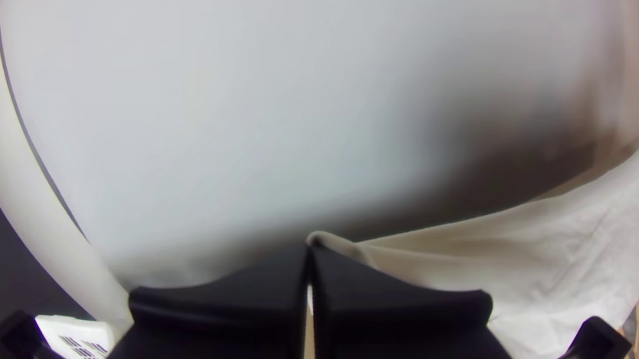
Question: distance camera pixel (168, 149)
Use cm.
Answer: Its depth is about 40 cm.

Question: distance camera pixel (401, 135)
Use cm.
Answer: Its depth is about 43 cm.

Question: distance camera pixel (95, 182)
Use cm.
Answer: Its depth is about 42 cm.

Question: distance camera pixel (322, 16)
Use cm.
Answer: Its depth is about 32 cm.

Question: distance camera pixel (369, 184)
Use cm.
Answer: Its depth is about 47 cm.

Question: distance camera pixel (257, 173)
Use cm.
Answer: Its depth is about 44 cm.

